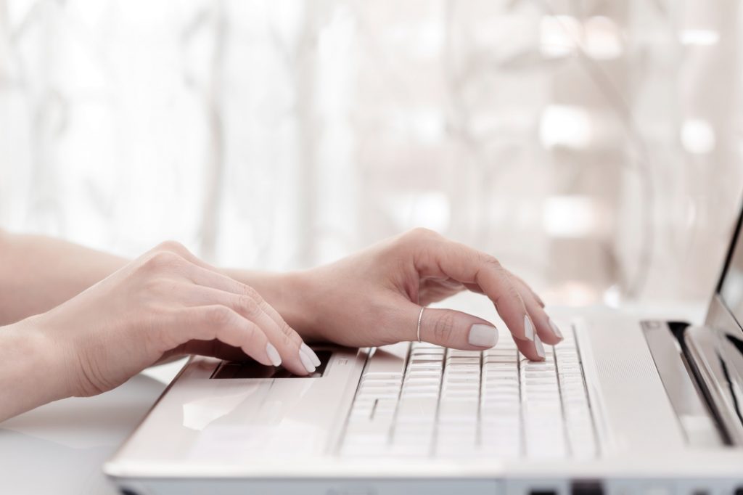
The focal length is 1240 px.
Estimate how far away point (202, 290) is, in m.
0.627
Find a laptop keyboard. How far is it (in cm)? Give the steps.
Location: (470, 403)
Endpoints: (352, 406), (588, 403)
Apparent size = √((588 − 352)² + (406 − 403)²) = 236 px
Real size ≈ 11.0 cm
Distance = focal length × real size ÷ apparent size = 1240 × 11.0 ÷ 236 = 57.8 cm
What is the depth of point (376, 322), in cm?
68.6
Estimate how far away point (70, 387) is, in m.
0.620
